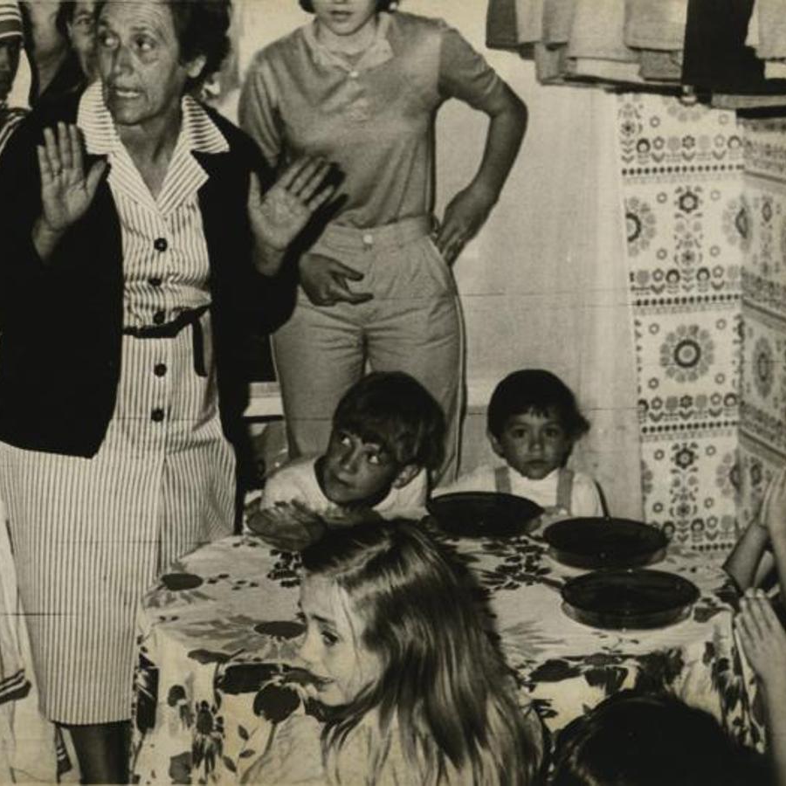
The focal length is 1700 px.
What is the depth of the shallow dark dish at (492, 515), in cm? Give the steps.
Endpoints: (428, 513), (543, 513)
True size ≈ 21.5 cm
Apparent size = 543 - 428 = 115 px
Depth = focal length × true size / apparent size = 1700 × 21.5 / 115 = 317.8 cm
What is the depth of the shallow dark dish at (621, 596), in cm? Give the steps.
Endpoints: (561, 599), (698, 599)
True size ≈ 22.5 cm
Apparent size = 698 - 561 = 137 px
Depth = focal length × true size / apparent size = 1700 × 22.5 / 137 = 279.2 cm
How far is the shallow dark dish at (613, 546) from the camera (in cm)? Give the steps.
Endpoints: (544, 541), (669, 538)
True size ≈ 22.4 cm
Apparent size = √((669 - 544)² + (541 - 538)²) = 125 px
Depth = focal length × true size / apparent size = 1700 × 22.4 / 125 = 304.6 cm
